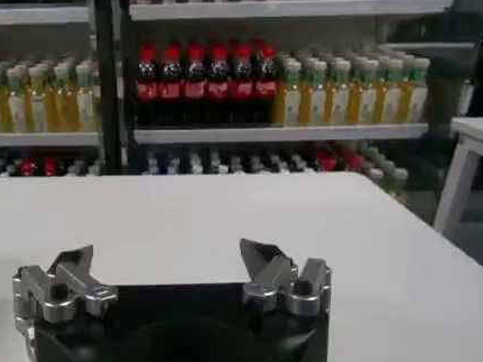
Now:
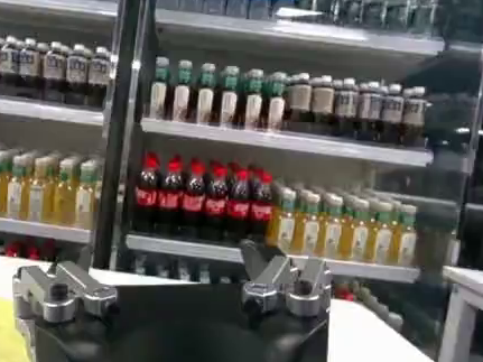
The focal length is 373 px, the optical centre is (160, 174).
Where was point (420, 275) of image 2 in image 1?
[428, 129]
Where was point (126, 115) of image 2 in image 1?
[111, 6]
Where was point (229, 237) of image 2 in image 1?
[235, 118]
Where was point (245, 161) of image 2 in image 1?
[246, 36]
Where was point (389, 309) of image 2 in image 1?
[395, 165]
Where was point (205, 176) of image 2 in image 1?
[205, 59]
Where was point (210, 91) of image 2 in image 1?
out of view
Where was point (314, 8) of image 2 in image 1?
out of view
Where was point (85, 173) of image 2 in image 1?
[82, 75]
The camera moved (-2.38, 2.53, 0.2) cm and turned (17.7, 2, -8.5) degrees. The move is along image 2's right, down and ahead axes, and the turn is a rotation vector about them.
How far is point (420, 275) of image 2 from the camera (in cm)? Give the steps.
Match in image 1: (428, 129)
Lens distortion: small
Without the rotation = (428, 129) rotated by (-17.7, -2, 8.5) degrees = (411, 284)
Disparity in x = 411 − 420 = -9 px, too small to triangulate
Depth ≈ 110.4 cm
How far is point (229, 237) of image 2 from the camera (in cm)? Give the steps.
Match in image 1: (235, 118)
Lens distortion: small
Without the rotation = (235, 118) rotated by (-17.7, -2, 8.5) degrees = (221, 245)
Disparity in x = 221 − 229 = -8 px, too small to triangulate
Depth ≈ 115.7 cm
